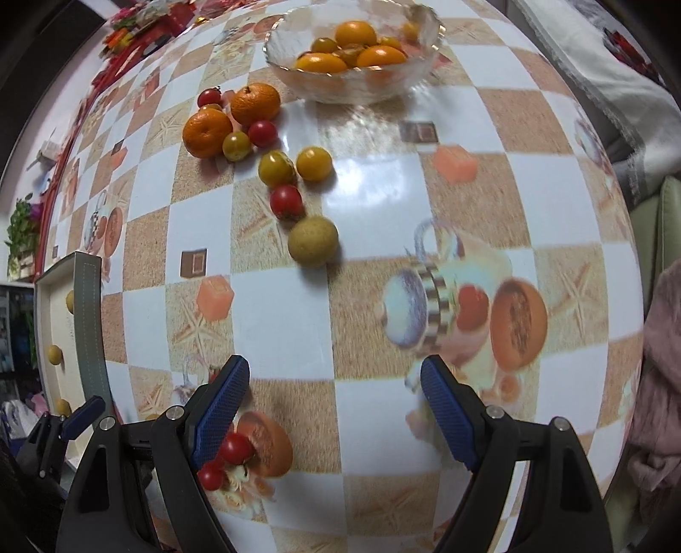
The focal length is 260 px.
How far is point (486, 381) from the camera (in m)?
0.12
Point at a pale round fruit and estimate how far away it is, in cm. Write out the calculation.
Pixel: (314, 241)
Edges: (287, 241), (339, 241)
Apparent size = 339 − 287 = 52 px
Actual size ≈ 2.6 cm
Depth = focal length × actual size / apparent size = 260 × 2.6 / 52 = 13.0 cm
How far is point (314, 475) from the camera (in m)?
0.14
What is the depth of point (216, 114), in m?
0.14
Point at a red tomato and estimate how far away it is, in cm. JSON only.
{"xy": [286, 201], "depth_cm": 13.7}
